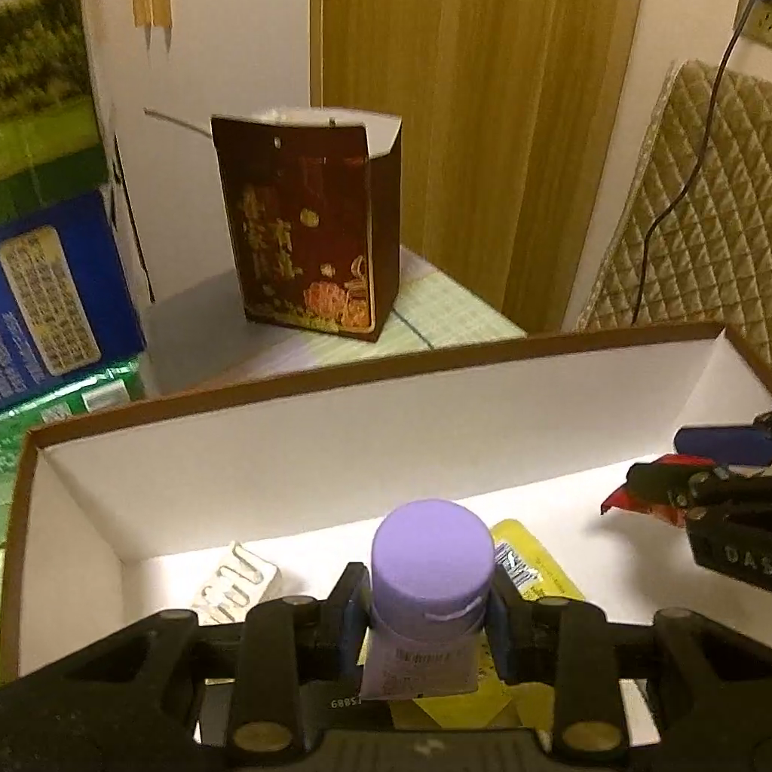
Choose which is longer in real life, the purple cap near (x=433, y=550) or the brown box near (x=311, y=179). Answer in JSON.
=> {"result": "brown box"}
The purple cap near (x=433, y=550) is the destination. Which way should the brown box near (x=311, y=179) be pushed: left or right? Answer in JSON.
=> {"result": "right"}
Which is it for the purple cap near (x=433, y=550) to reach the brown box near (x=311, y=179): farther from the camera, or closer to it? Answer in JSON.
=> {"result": "farther"}
